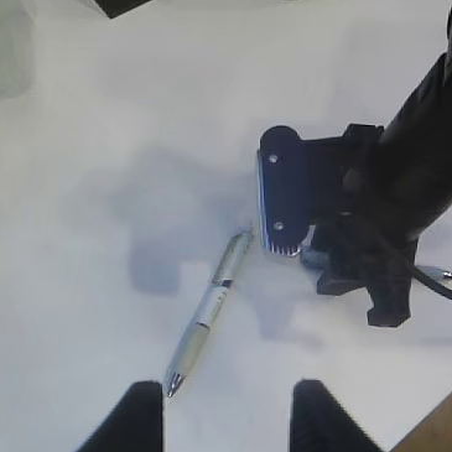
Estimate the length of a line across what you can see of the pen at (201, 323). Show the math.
True size: about 13.5 cm
Opposite edges: (167, 394), (247, 232)
Size in the image = sqrt((247 - 167)^2 + (394 - 232)^2) = 181 px
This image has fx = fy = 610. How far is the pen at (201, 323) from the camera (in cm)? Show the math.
Distance from the camera = focal length * true size / size in the image = 610 * 13.5 / 181 = 45.5 cm
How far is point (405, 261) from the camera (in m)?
0.37
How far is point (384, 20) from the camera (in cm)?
59.2
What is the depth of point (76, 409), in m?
0.40
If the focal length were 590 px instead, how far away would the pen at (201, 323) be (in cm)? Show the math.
Distance from the camera = focal length * true size / size in the image = 590 * 13.5 / 181 = 44.0 cm
